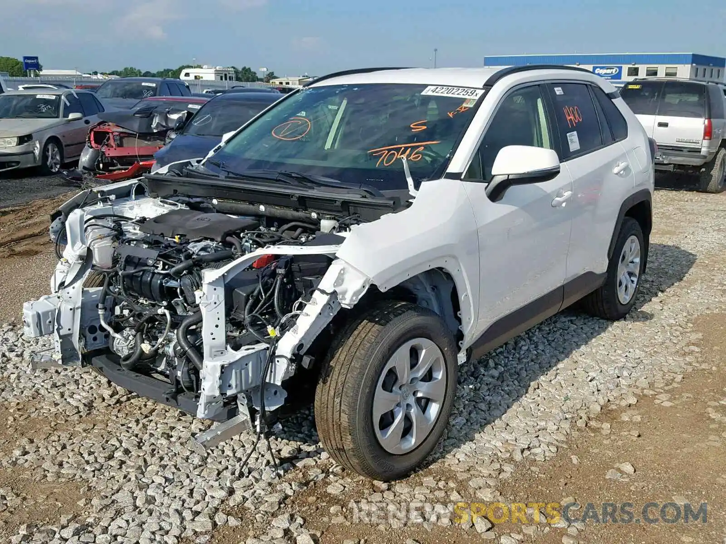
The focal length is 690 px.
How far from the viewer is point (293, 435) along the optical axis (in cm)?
380

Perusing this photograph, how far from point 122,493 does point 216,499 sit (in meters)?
0.46

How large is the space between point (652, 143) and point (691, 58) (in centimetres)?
4170

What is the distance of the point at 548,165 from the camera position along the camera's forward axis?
3484 millimetres

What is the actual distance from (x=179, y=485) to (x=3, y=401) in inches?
61.2

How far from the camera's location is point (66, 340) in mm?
3686

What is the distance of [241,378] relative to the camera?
295 centimetres

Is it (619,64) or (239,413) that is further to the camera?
(619,64)

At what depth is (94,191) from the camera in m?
4.32

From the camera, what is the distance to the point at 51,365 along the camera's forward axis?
381 centimetres

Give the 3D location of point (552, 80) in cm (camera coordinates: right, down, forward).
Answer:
(127, -128, 462)

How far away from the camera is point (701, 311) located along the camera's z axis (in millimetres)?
6070

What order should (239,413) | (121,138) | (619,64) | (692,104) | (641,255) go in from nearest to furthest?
(239,413) → (641,255) → (121,138) → (692,104) → (619,64)

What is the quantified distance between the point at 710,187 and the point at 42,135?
41.1ft

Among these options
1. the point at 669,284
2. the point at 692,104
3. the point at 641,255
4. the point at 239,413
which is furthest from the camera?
the point at 692,104

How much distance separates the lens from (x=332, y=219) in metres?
3.59

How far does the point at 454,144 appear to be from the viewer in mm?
3779

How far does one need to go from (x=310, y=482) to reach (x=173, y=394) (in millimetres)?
786

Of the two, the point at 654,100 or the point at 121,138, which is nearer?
the point at 121,138

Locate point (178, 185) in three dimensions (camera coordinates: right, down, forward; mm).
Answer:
(-1114, -525, 4168)

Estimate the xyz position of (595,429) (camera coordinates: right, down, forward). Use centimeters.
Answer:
(135, 91, 400)

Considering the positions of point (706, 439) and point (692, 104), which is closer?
point (706, 439)

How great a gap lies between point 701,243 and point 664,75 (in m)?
40.5
